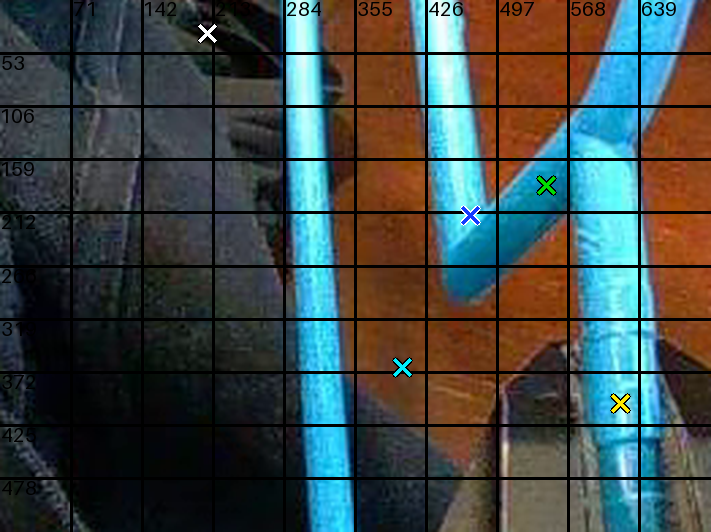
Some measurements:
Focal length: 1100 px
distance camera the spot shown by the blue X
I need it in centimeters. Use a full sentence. From where the picture was taken, the spot shown by the blue X is about 13.7 centimetres away.
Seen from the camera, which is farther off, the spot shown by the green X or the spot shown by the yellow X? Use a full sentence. Comparing the spot shown by the green X with the spot shown by the yellow X, the object at greater depth is the spot shown by the green X.
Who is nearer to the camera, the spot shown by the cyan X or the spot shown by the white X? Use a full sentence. Looking at the spot shown by the cyan X and the spot shown by the white X, what sits nearer the lens is the spot shown by the cyan X.
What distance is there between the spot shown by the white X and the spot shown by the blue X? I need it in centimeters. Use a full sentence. In the real scene, the spot shown by the white X and the spot shown by the blue X are separated by 26.0 centimetres, point to point.
